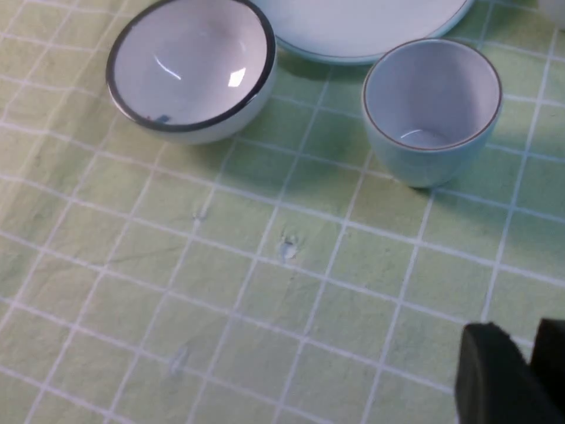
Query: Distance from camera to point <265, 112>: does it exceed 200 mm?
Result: yes
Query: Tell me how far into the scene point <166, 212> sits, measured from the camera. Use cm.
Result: Roughly 37.5 cm from the viewpoint.
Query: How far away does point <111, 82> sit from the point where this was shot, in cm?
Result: 35.9 cm from the camera.
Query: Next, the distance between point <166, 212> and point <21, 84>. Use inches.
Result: ~7.1 in
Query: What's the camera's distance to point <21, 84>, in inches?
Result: Roughly 17.6 in.
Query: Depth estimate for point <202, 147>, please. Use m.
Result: Looks like 0.389 m.
